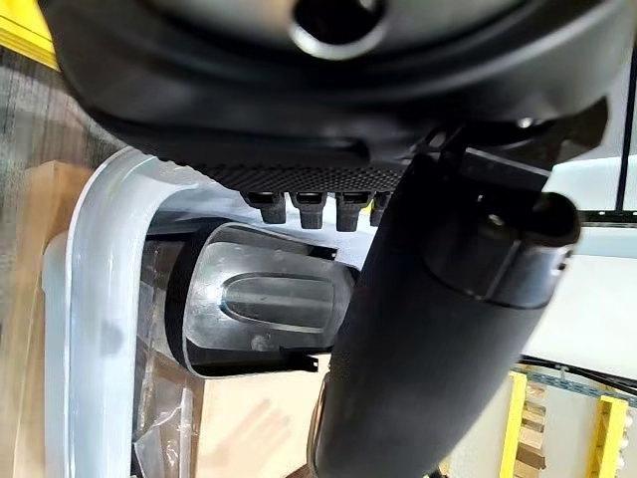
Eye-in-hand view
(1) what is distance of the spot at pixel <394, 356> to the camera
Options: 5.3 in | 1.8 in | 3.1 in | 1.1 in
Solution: 3.1 in
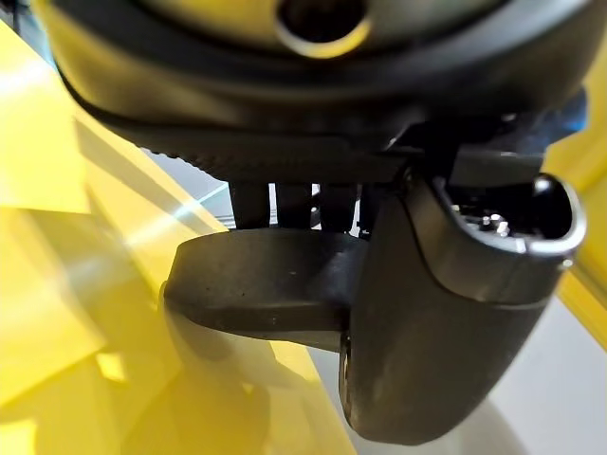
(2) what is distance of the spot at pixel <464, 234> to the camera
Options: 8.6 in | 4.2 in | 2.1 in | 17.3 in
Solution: 2.1 in
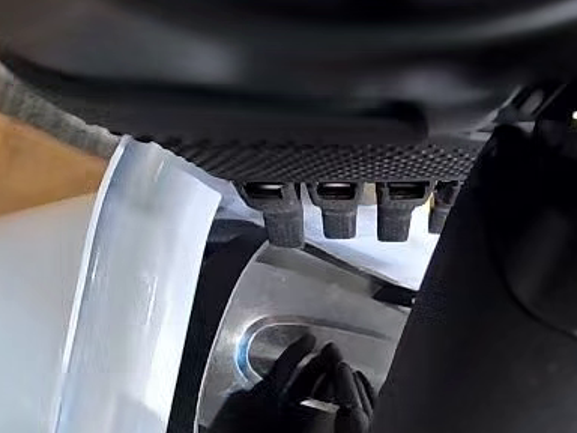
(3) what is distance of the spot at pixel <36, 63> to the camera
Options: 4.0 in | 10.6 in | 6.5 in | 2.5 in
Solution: 2.5 in
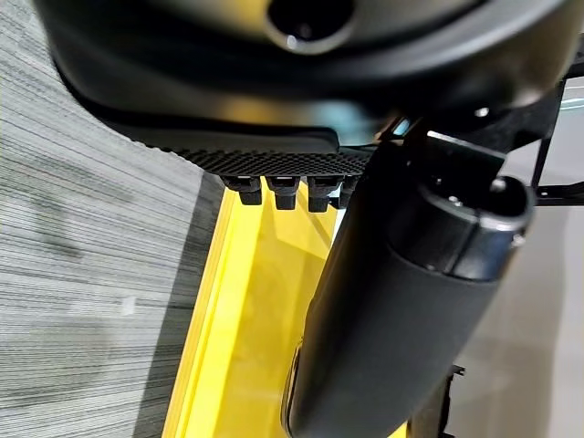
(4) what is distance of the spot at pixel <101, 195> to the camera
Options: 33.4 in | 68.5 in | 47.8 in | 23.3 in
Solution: 23.3 in
